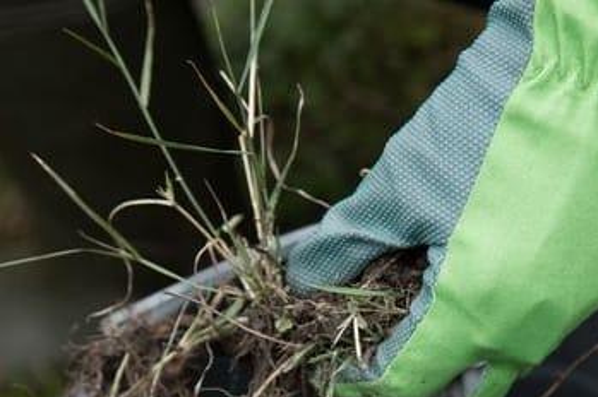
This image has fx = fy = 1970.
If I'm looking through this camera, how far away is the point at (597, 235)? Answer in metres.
That's 0.676m.
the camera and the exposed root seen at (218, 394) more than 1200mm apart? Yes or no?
no
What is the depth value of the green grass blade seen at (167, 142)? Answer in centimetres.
It's roughly 70.5cm from the lens.
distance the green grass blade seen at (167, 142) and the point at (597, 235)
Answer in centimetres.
15.8cm or so.
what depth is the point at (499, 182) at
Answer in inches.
I'd say 26.4in.
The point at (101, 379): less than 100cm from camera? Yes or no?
yes
